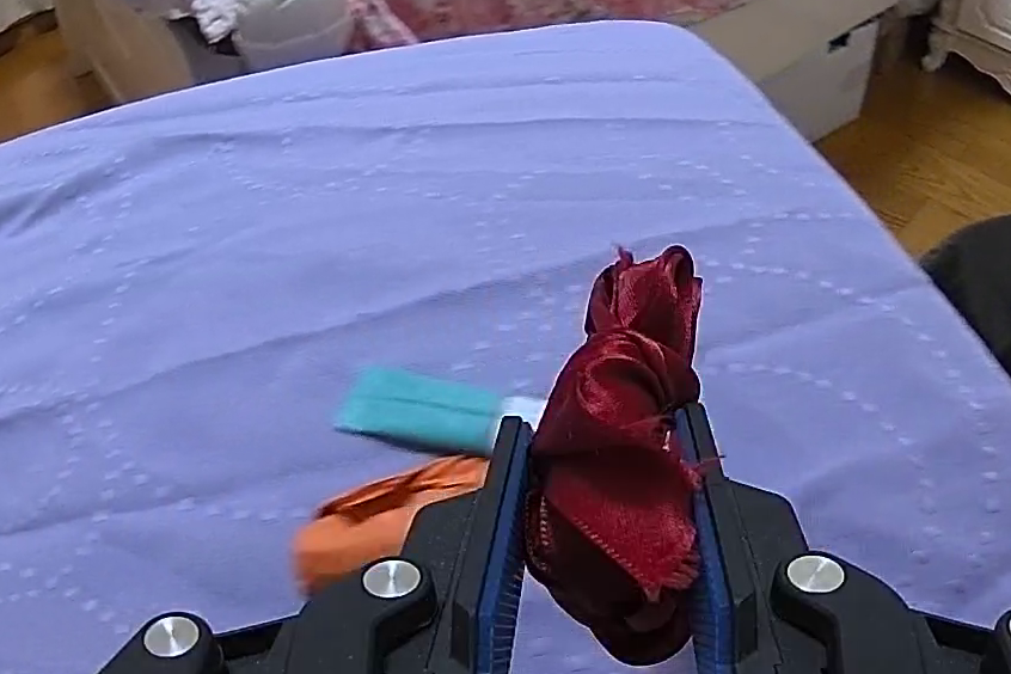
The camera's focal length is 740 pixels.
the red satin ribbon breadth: 0.9 inches
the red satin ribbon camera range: 3.8 inches
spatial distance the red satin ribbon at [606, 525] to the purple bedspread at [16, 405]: 9.1 inches
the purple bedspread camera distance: 7.7 inches
